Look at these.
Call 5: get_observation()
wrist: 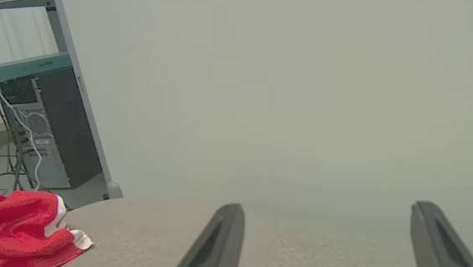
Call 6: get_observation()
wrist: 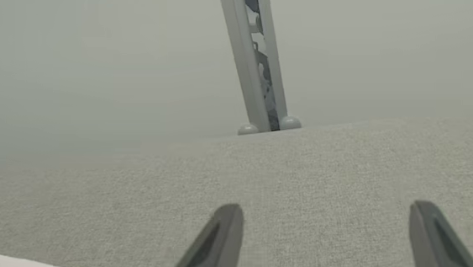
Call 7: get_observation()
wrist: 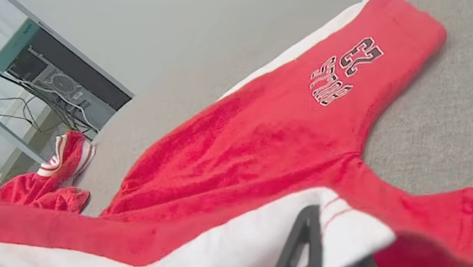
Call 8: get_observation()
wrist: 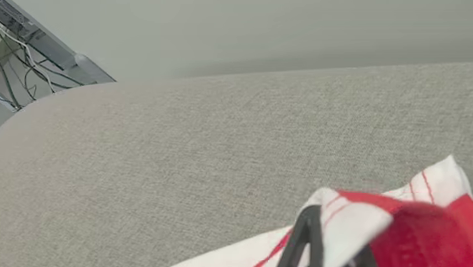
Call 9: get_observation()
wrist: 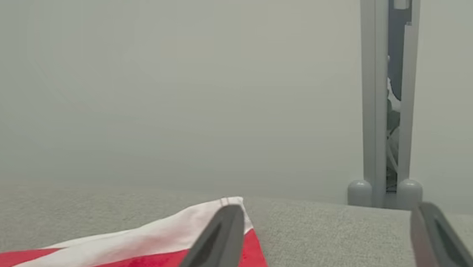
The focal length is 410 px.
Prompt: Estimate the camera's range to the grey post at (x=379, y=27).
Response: 536 mm

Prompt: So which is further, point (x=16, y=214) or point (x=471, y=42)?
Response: point (x=471, y=42)

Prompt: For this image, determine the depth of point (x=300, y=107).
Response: 616 mm

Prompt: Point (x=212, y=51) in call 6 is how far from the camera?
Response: 712 mm

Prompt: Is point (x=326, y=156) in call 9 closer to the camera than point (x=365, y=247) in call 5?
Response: no

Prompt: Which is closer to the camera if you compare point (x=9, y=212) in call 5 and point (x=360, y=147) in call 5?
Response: point (x=9, y=212) in call 5

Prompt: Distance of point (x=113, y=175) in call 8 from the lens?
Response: 302 mm

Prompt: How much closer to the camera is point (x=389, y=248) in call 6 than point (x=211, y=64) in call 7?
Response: 318 mm

